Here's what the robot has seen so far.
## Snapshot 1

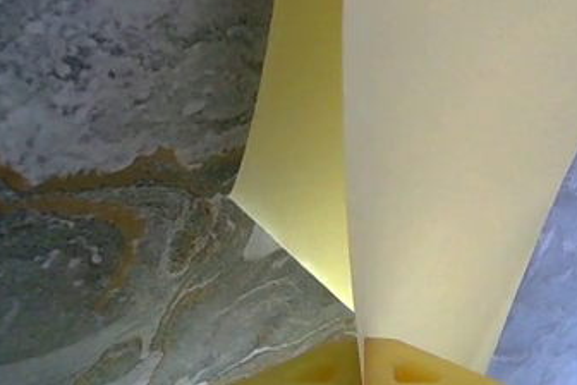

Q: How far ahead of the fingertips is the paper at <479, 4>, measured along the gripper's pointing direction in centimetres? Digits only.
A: 2.9
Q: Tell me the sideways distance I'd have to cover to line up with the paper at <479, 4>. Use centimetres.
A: right by 1.8
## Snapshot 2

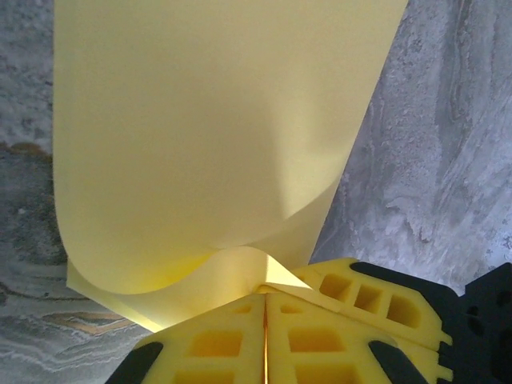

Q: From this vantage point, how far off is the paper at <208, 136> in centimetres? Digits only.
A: 8.6
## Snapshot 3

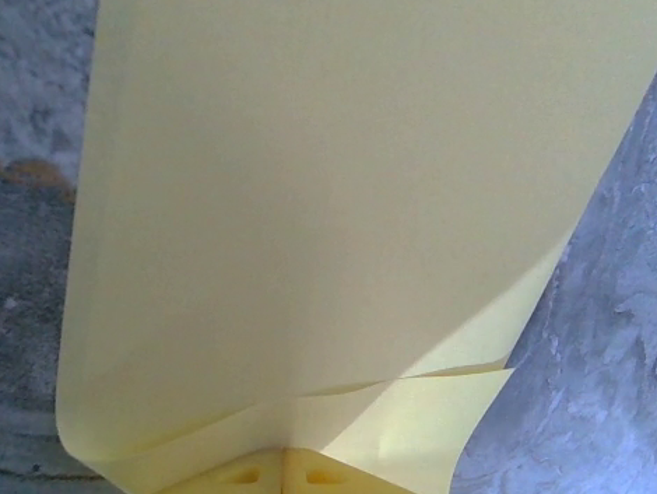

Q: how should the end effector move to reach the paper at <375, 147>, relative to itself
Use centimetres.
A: right by 1.3, up by 5.5, forward by 0.6
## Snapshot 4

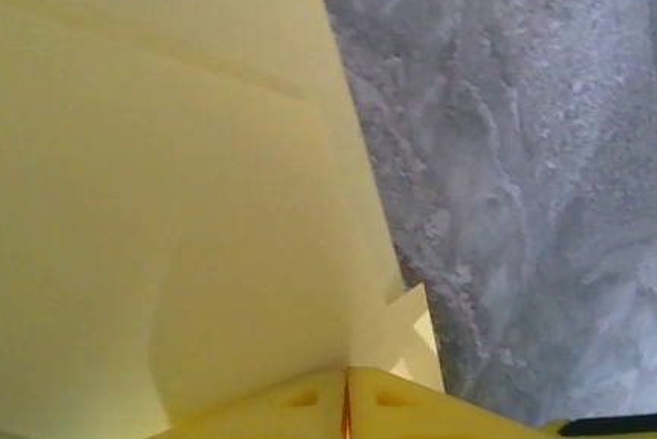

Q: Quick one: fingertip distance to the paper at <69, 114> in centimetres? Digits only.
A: 5.9
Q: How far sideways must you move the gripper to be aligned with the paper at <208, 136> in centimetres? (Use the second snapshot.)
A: left by 1.6
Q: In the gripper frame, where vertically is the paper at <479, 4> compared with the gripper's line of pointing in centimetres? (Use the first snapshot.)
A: up by 4.5
